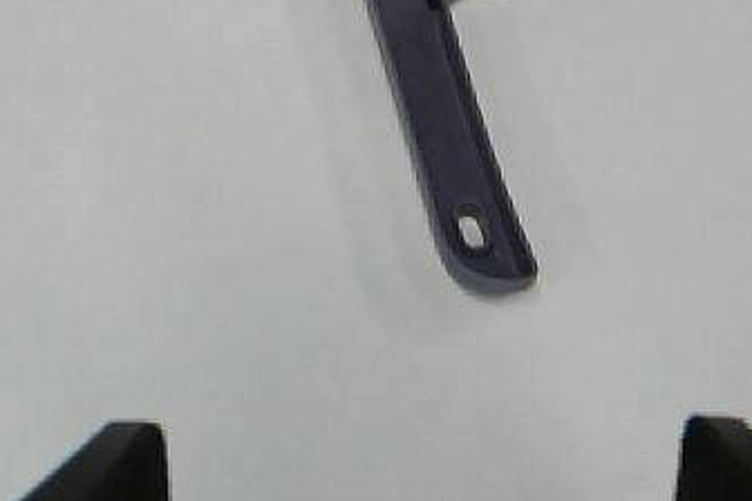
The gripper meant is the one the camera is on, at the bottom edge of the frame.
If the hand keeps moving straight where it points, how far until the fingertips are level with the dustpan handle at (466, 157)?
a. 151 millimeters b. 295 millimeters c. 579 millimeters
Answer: b.
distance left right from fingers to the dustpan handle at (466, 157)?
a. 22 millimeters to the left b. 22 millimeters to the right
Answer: b.
